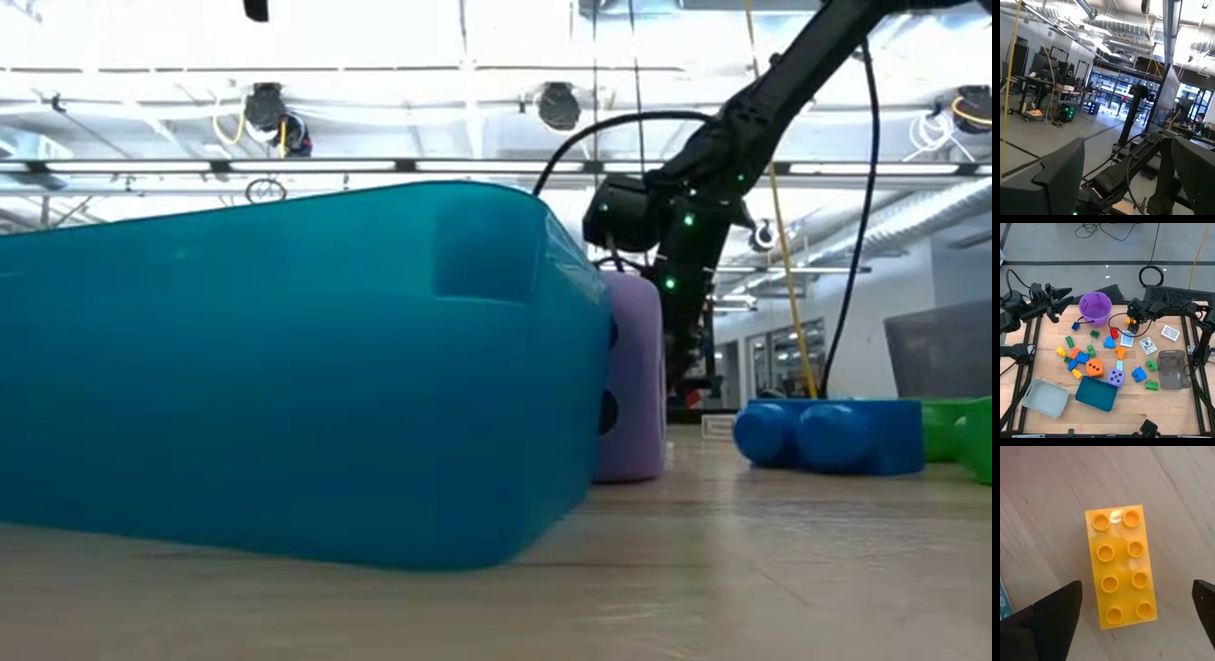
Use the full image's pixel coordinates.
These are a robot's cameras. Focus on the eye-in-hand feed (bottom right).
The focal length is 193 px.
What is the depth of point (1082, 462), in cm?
12.3
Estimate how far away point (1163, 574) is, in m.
0.12
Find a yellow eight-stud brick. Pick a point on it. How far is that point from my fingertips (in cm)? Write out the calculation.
Where the fingertips would meet: at (1136, 587), depth ≈ 10.9 cm
Yellow eight-stud brick: at (1120, 565), depth ≈ 10.3 cm
Forward = object depth − fingertip depth = 10.3 − 10.9 = -0.6 cm
Right of the fingertips ≈ -0.9 cm
Down from the fingertips ≈ -1.3 cm
Distance = √(forward² + right² + down²) = √((-0.6)² + (-0.9)² + (-1.3)²) = 1.7 cm
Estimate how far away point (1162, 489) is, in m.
0.13
